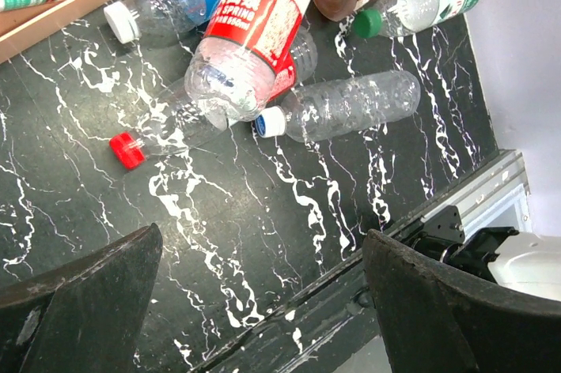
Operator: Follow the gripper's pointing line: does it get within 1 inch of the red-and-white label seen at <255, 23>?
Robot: Yes.
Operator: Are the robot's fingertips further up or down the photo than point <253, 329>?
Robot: The robot's fingertips are further up in the photo.
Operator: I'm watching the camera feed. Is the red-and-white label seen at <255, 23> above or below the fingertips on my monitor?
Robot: In the image, the red-and-white label seen at <255, 23> is above the fingertips.
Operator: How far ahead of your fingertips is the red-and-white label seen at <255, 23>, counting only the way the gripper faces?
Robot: 7.2 inches ahead.
